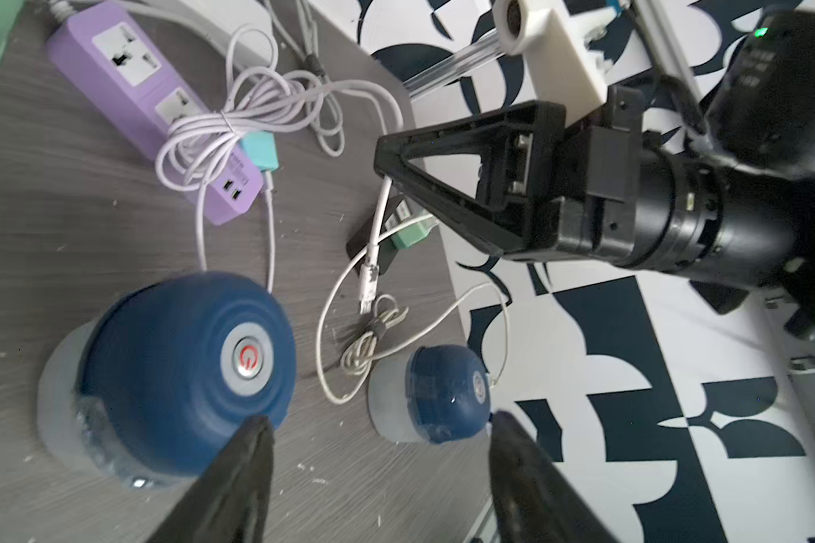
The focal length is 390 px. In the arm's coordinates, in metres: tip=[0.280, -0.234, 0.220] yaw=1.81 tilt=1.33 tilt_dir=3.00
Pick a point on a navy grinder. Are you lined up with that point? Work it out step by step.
Navy grinder: pixel (178, 369)
Where the gripper would land, going straight down: (10, 486)
Offset right in the picture ≈ -0.003 m
Offset up in the picture ≈ 0.030 m
Picture right, in the arm's axes = (cos(yaw), sin(yaw)) = (cos(1.81), sin(1.81)) = (-0.237, 0.972)
Picture up, in the arm's axes = (-sin(yaw), cos(yaw)) = (-0.972, -0.237)
Move = offset right × picture right + offset up × picture up = -0.003 × (-0.237, 0.972) + 0.030 × (-0.972, -0.237) = (-0.028, -0.010) m
New position = tip + move = (0.280, -0.234) + (-0.028, -0.010) = (0.252, -0.244) m
Distance to move = √((-0.028)² + (-0.010)²) = 0.030 m
Lined up (within 0.02 m)? 0.030 ≥ 0.02, so no
